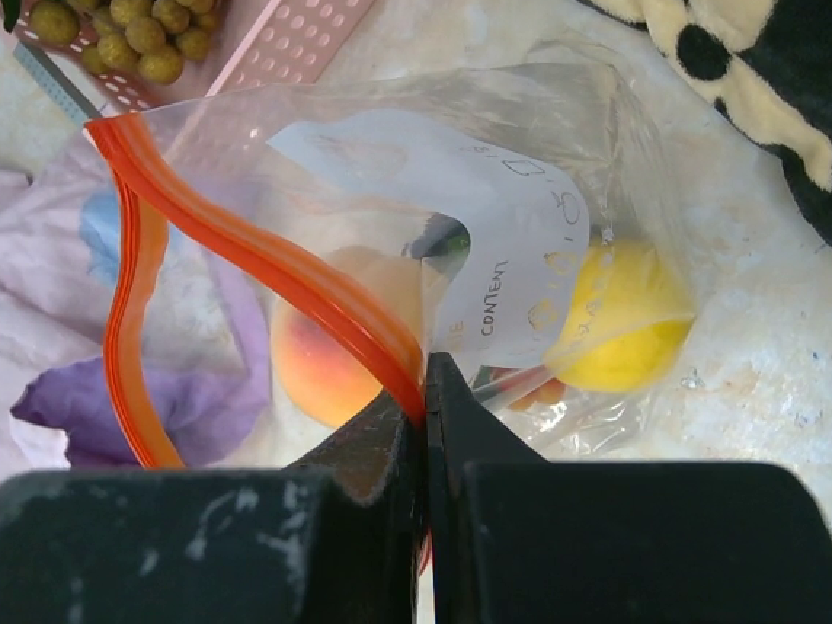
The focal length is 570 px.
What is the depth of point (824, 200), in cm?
25.1
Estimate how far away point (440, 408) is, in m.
0.10
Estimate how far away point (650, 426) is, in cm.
32.3
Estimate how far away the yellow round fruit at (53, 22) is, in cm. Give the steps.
Real span ~ 2.7 cm
Edges: (50, 44), (58, 1)
Apparent span = sqrt((58 - 50)**2 + (44 - 1)**2) = 44 px
Distance = focal length * real span / apparent span = 570 * 2.7 / 44 = 35.0 cm
